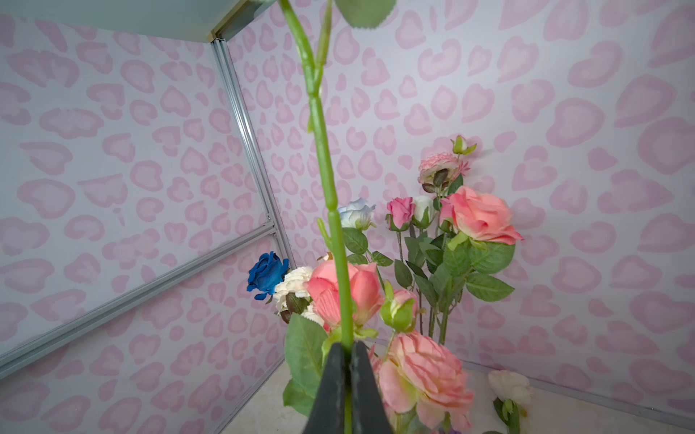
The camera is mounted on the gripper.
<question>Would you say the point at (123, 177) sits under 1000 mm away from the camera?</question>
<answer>yes</answer>
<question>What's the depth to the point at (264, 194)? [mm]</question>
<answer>838</answer>
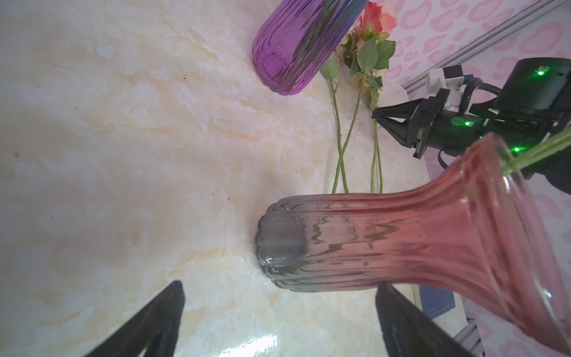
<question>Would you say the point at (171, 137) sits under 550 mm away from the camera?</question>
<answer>yes</answer>
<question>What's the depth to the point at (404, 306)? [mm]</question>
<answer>76</answer>
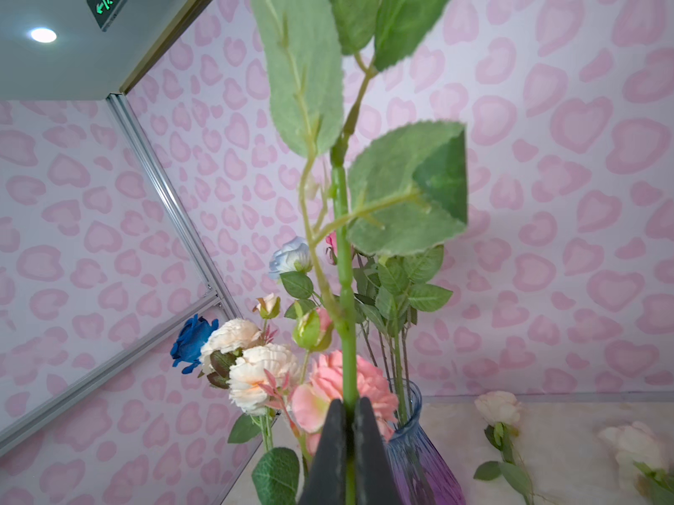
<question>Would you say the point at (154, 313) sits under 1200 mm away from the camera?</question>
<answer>yes</answer>
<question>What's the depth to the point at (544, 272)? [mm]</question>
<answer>497</answer>
